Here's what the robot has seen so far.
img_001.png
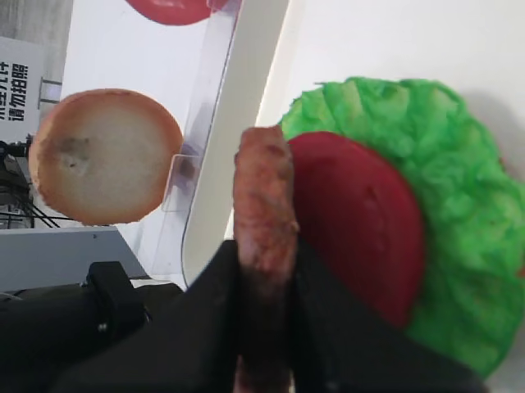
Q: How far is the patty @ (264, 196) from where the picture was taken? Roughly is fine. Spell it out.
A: one hundred one millimetres
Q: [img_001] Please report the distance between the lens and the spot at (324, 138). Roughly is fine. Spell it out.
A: one hundred thirty-eight millimetres
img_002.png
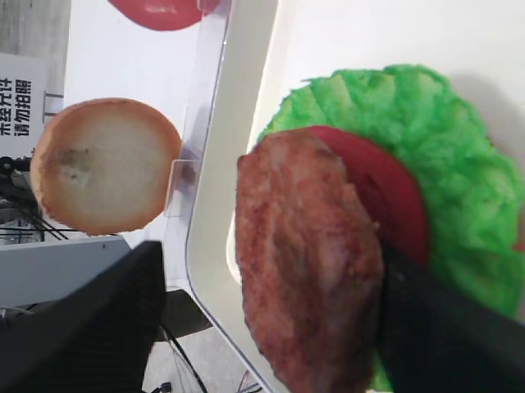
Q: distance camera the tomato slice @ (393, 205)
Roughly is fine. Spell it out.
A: one hundred twenty-two millimetres
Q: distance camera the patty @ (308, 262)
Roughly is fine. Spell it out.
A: one hundred four millimetres
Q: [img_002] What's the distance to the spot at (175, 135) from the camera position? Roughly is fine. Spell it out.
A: two hundred eighty-one millimetres
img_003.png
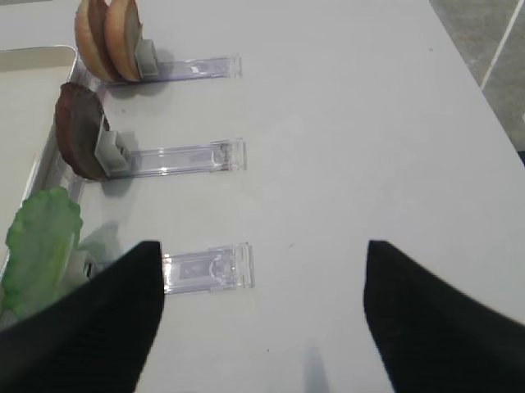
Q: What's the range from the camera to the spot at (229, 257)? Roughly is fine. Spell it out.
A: three hundred fifty millimetres
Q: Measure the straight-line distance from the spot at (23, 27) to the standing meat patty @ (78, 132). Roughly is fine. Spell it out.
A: three hundred forty-eight millimetres
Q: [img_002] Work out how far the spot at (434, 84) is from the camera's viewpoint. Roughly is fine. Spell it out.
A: one hundred twenty-six millimetres
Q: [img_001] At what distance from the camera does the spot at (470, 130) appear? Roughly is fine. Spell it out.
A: one hundred twenty-one millimetres
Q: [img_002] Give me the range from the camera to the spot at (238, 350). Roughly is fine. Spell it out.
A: two hundred ten millimetres
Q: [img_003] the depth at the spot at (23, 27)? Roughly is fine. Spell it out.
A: five hundred seventy-nine millimetres
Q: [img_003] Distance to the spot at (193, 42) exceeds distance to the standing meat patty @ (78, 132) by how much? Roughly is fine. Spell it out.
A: one hundred ninety-four millimetres
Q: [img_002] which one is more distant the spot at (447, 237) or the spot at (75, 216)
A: the spot at (75, 216)
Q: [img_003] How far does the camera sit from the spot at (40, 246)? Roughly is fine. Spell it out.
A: two hundred seventy-six millimetres
